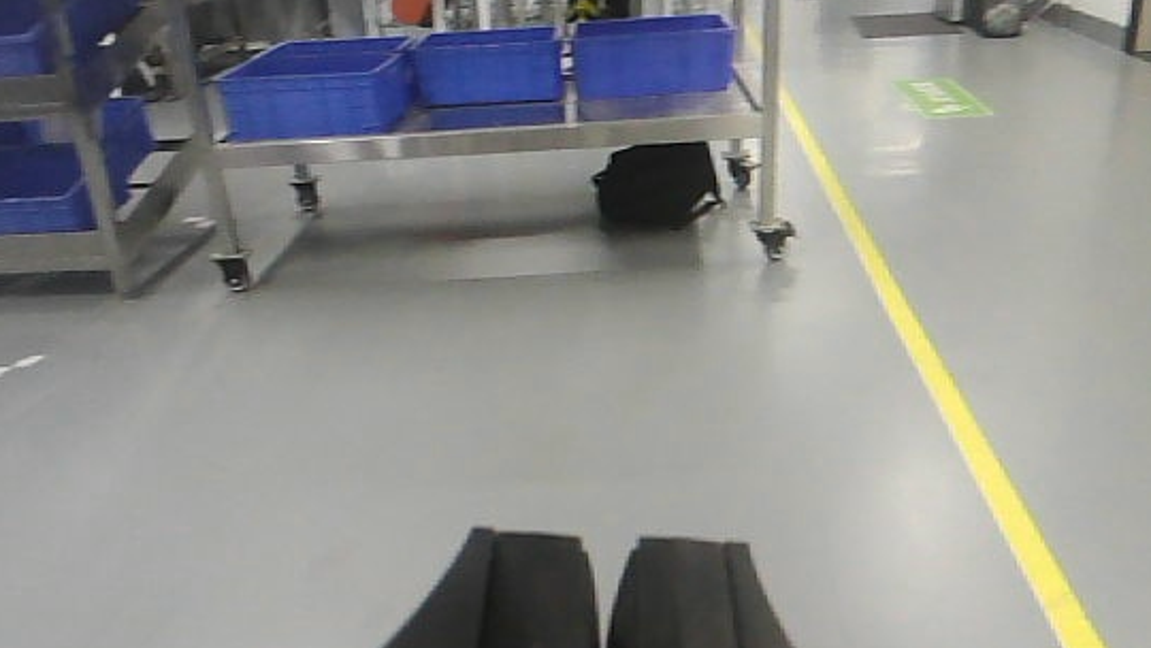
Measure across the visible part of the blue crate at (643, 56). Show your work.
Actual size ≈ 42.8 cm
Endpoints: (573, 61), (731, 51)
Size in pixels = √((731 − 573)² + (61 − 51)²) = 158 px
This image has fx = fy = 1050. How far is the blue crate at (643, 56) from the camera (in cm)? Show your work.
Distance = focal length × actual size ÷ size in pixels = 1050 × 42.8 ÷ 158 = 284.4 cm
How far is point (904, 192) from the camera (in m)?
3.245
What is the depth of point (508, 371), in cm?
225.1
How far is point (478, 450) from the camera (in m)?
1.948
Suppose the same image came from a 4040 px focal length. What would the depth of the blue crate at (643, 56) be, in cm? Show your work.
Distance = focal length × actual size ÷ size in pixels = 4040 × 42.8 ÷ 158 = 1094.4 cm
